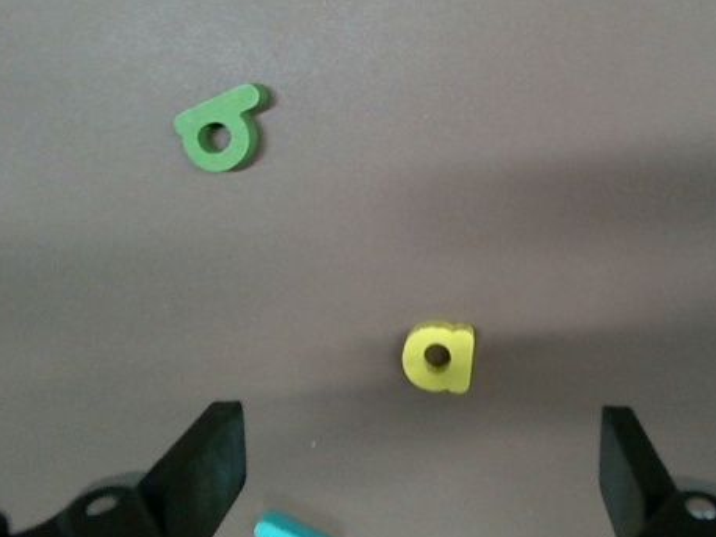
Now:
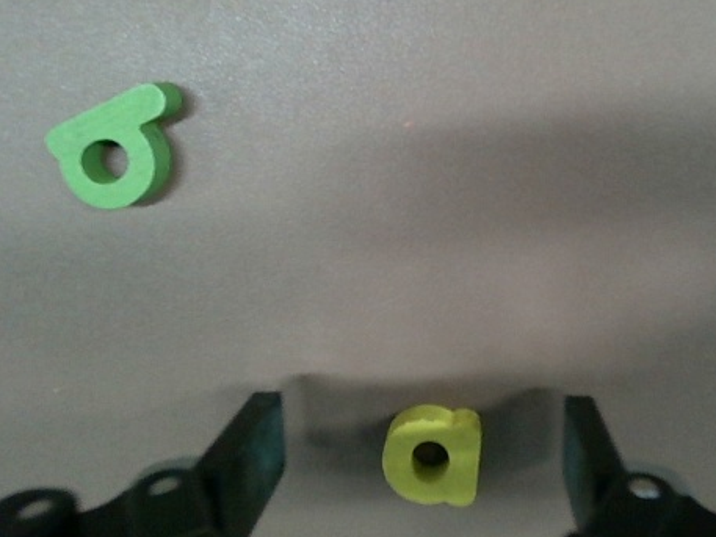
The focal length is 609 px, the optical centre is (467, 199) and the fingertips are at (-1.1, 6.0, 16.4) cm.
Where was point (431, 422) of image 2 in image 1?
[438, 329]
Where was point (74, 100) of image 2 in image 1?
[191, 95]
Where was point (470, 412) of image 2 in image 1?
[467, 324]
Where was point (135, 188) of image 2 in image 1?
[234, 157]
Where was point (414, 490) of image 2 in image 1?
[424, 380]
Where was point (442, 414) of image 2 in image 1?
[446, 324]
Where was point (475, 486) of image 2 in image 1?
[469, 378]
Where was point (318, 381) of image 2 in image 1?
[358, 299]
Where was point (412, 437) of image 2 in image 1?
[424, 340]
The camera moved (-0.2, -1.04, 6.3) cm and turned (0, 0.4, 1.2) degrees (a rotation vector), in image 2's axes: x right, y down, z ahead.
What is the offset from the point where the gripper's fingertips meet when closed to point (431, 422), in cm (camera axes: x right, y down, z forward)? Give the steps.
In image 1: (438, 329)
Lens distortion: small
With the camera's turn undone = (438, 329) rotated by (0, -0.4, -1.2) degrees = (436, 330)
Parallax in y = 330 − 422 = -92 px
Pixels from centre = 330 − 199 = 131 px
Depth = (focal length × move down − pixels from centre × move ahead) / parallax = (609 × (-1.04) − 131 × 6.3) / (-92) = (-633.36 − 825.3) / (-92) = -1458.66 / (-92) = 15.9 cm
Right of the camera = (x − centre x) × depth / focal length = (431 − 467) × 15.9 / 609 = -0.9 cm
Down from the camera = (y − centre y) × depth / focal length = (422 − 199) × 15.9 / 609 = 5.8 cm
Offset = (right, down, depth) − fingertips = (-0.9, 5.8, 15.9) − (-1.1, 6.0, 16.4) = (0.2, -0.2, -0.5) cm
Between the fingers? yes
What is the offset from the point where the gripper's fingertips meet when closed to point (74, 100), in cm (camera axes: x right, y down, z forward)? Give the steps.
In image 1: (191, 95)
Lens distortion: small
With the camera's turn undone = (191, 95) rotated by (0, -0.4, -1.2) degrees = (184, 101)
Parallax in x = 184 − 74 = 110 px
Pixels from centre = 184 − 467 = -283 px
Depth = (focal length × move right − pixels from centre × move ahead) / parallax = (609 × (-0.2) − (-283) × 6.3) / 110 = (-121.8 − (-1782.9)) / 110 = 1661.1 / 110 = 15.1 cm
Right of the camera ≈ -9.9 cm
Down from the camera ≈ -2.5 cm
Offset = (right, down, depth) − fingertips = (-9.9, -2.5, 15.1) − (-1.1, 6.0, 16.4) = (-8.8, -8.5, -1.3) cm
Between the fingers? no
